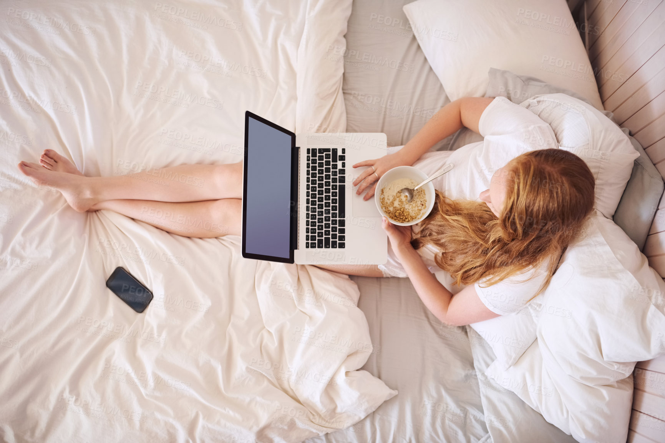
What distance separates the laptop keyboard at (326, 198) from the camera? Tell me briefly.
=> Close to 111.5 centimeters.
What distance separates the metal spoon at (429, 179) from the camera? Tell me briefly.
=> Close to 98.5 centimeters.
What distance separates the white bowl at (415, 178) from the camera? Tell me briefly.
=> Close to 105.9 centimeters.
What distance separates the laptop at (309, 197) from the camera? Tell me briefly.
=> Close to 111.1 centimeters.
